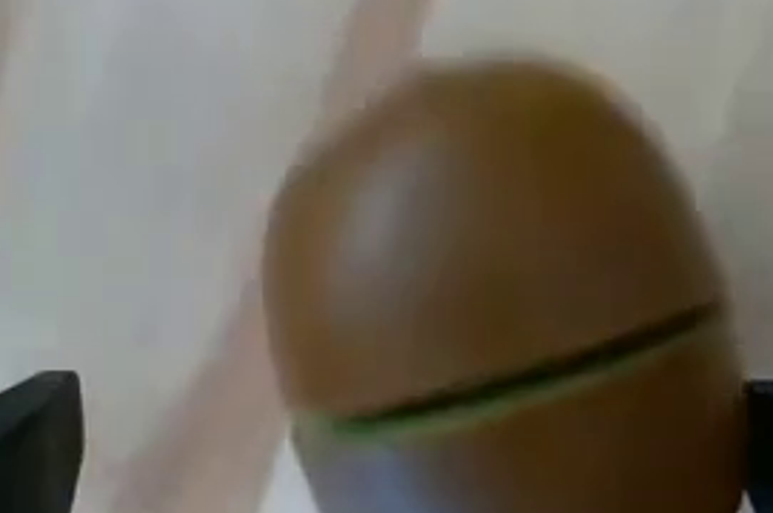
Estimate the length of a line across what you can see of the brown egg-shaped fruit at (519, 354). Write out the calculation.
Actual span ~ 5.0 cm
Edge pixels: (287, 405), (722, 310)
Apparent span = sqrt((722 - 287)**2 + (405 - 310)**2) = 445 px
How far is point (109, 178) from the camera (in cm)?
13.6
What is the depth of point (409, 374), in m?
0.10
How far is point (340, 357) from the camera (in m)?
0.10
